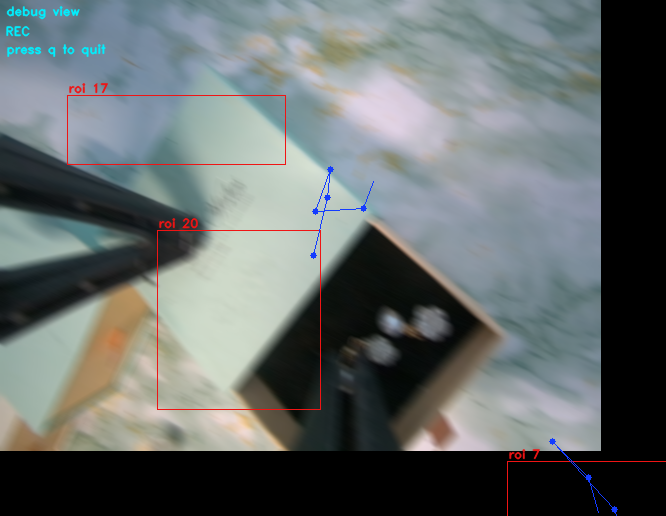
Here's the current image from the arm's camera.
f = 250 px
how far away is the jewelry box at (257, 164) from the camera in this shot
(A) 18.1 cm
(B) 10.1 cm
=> (B)
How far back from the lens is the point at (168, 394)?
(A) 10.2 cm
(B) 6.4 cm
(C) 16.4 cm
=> (C)
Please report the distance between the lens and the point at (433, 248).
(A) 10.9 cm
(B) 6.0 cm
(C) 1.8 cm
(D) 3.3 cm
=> (A)
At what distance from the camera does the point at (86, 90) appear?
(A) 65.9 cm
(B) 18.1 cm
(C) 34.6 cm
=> (B)
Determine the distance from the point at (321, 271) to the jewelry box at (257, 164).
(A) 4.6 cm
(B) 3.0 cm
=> (A)
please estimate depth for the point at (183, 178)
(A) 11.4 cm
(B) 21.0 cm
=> (A)
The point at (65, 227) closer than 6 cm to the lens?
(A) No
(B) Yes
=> (A)
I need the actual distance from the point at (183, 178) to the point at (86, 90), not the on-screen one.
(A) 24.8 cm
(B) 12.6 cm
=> (B)
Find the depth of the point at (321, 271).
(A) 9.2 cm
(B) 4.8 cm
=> (A)
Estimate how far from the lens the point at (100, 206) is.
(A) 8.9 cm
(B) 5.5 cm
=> (A)
